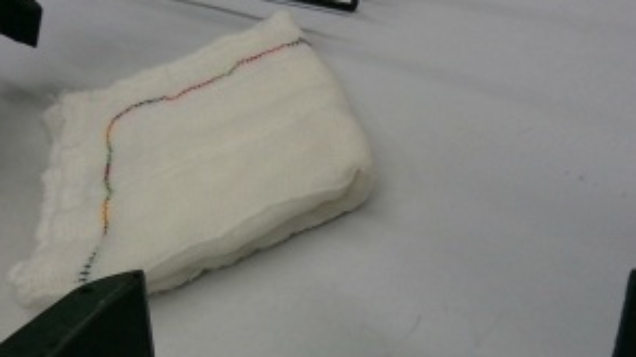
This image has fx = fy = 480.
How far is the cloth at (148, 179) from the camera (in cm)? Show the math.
Physical size ≈ 13.2 cm
Edge pixels: (41, 220), (346, 104)
Size in pixels = √((346 − 41)² + (220 − 104)²) = 326 px
Depth = focal length × physical size / size in pixels = 480 × 13.2 / 326 = 19.4 cm
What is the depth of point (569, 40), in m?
0.218
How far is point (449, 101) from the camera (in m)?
0.209
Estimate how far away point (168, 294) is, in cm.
17.3
